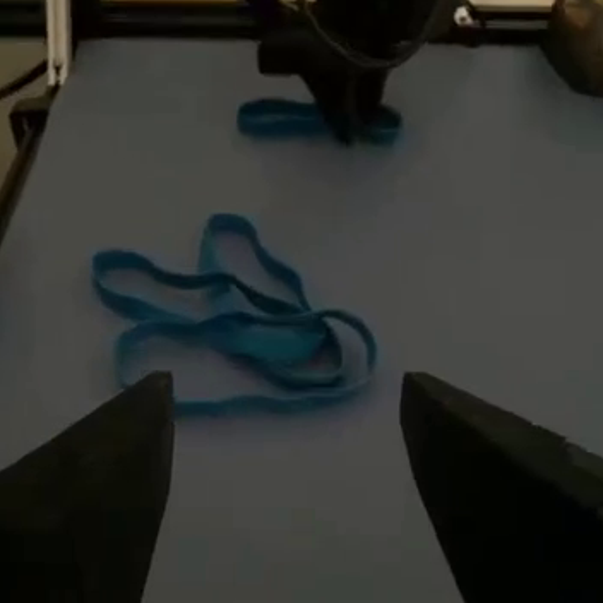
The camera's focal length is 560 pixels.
What's the approach-axis offset to the blue strip at pixel column 276, row 336 from the fingertips? Roughly 20.0cm.
